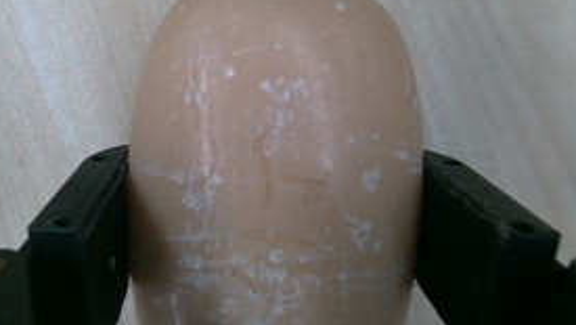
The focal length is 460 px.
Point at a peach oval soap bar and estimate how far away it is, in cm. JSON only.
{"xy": [275, 158], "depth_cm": 7.0}
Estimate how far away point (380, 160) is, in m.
0.07
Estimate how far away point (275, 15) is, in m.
0.07
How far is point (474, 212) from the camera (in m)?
0.07
